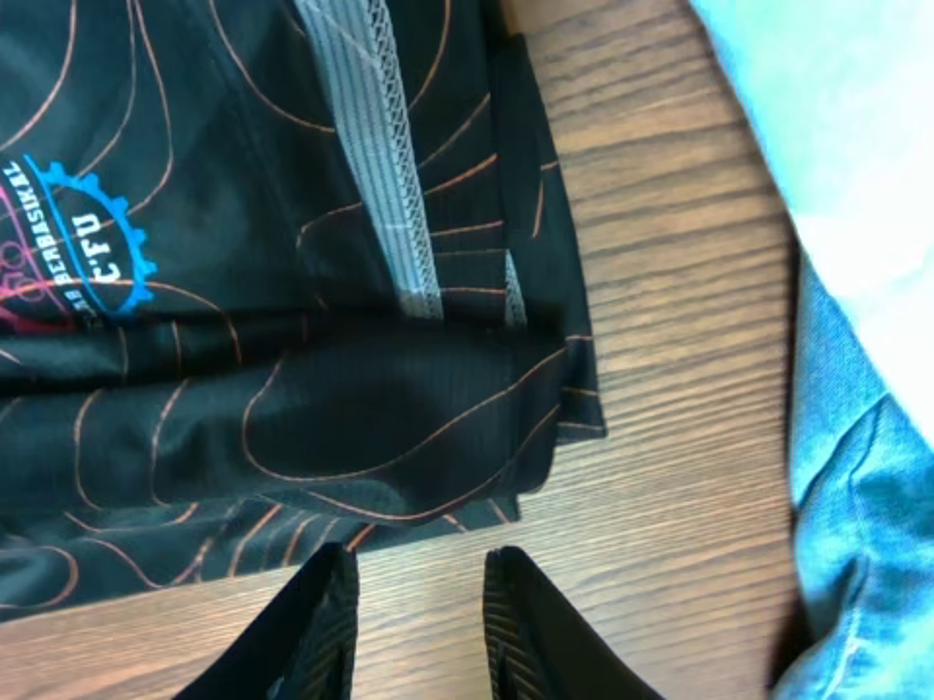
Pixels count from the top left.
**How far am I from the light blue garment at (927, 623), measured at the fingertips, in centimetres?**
About 20.3 cm.

